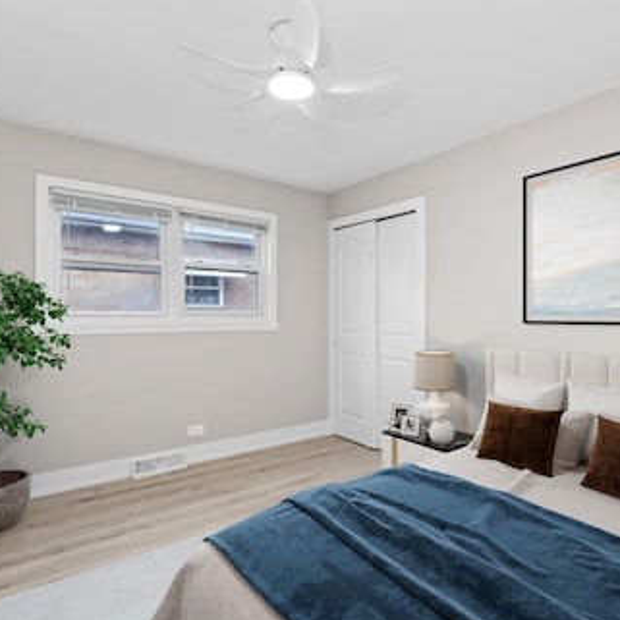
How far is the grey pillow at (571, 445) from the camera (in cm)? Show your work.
Endpoints: (579, 411), (567, 470)
Physical size ≈ 32.2 cm
Size in the image = √((579 − 567)² + (470 − 411)²) = 60 px
Focal length ≈ 450 px
Depth = focal length × physical size / size in the image = 450 × 32.2 / 60 = 241.5 cm
